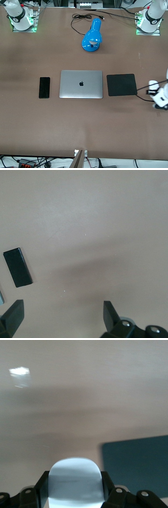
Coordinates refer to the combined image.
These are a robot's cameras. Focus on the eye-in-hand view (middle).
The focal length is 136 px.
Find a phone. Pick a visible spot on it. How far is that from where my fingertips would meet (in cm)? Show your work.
Where the fingertips would meet: at (65, 303), depth ≈ 16.4 cm
Phone: at (18, 267), depth ≈ 55.4 cm
Ahead = object depth − fingertip depth = 55.4 − 16.4 = 39.0 cm
Right of the fingertips ≈ -21.9 cm
Down from the fingertips ≈ -0.5 cm
Total distance = √(ahead² + right² + down²) = √(39.0² + (-21.9)² + (-0.5)²) = 44.7 cm
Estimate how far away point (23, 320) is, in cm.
60.3
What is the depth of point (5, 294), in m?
0.581
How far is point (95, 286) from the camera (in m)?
0.566
